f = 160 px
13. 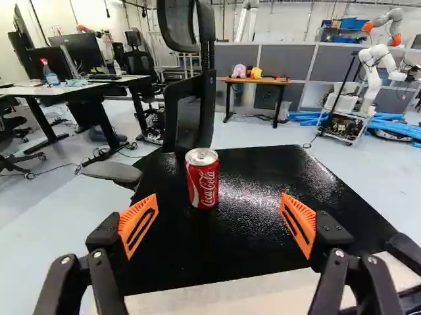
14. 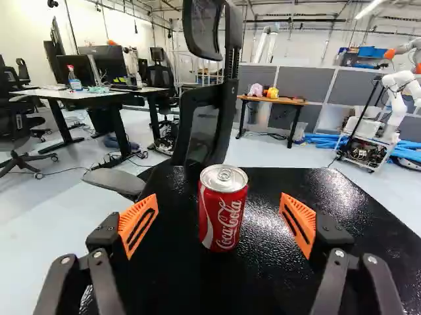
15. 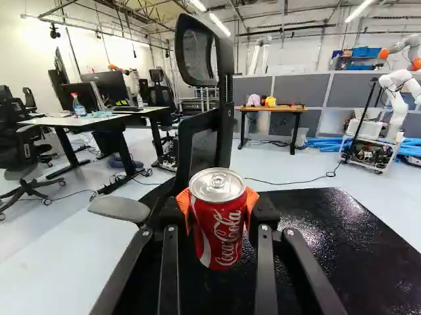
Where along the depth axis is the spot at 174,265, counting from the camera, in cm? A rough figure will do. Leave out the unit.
10
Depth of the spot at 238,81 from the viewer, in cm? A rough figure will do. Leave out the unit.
274
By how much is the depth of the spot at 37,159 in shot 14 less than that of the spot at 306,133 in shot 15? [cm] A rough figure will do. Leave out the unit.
94
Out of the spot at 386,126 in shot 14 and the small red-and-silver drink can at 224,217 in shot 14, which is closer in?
small red-and-silver drink can at 224,217 in shot 14
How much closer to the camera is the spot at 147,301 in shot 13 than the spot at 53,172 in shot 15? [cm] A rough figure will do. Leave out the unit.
196
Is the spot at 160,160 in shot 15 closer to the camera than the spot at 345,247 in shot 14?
No
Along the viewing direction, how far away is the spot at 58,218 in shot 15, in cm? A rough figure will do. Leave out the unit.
142
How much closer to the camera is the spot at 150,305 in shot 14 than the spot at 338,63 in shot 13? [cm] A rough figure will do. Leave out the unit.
217
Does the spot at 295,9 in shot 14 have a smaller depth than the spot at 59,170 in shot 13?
No
